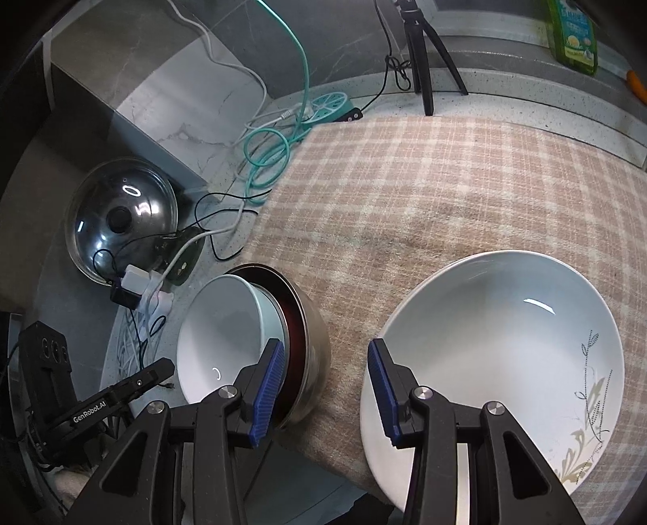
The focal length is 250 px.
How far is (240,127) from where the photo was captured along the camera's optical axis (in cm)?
47.8

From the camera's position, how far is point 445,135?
0.805 feet

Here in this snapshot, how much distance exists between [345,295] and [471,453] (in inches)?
7.14

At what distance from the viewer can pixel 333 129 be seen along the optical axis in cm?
34.4

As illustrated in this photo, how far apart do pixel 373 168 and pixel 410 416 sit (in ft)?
0.893

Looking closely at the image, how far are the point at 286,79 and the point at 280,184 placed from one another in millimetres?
348

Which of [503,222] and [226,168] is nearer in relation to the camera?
[503,222]

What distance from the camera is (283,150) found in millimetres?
431

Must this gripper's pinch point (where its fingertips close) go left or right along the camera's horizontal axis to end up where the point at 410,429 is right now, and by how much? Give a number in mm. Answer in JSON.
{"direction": "right", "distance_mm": 26}

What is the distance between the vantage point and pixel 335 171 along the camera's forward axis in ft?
0.991

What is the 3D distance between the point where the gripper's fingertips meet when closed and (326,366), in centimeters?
5.9

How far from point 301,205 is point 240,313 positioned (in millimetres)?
179

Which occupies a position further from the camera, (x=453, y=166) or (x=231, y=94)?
(x=231, y=94)

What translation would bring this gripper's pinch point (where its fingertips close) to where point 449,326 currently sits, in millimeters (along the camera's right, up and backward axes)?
(81, 7, -19)

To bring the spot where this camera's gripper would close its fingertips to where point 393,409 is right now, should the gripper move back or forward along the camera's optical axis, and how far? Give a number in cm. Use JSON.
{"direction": "back", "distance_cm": 5.6}

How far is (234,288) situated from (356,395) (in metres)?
0.130

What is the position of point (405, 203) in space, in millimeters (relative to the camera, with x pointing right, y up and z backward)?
(80, 77, -234)

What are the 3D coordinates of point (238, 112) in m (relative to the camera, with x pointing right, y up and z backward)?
(-0.201, 0.392, -0.460)

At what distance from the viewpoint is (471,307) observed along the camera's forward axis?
0.144m

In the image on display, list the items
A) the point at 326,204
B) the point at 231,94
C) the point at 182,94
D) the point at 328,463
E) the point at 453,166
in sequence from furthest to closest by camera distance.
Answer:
the point at 231,94 > the point at 182,94 > the point at 326,204 > the point at 453,166 > the point at 328,463

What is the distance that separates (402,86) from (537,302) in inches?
17.62

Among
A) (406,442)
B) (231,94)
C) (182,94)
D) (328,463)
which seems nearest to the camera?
(406,442)

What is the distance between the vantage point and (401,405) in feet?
0.240

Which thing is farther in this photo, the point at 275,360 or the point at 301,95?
the point at 301,95

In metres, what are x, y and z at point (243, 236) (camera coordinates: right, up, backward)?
(-0.136, 0.074, -0.397)

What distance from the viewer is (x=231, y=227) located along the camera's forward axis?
1.302 feet

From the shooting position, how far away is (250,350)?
173 millimetres
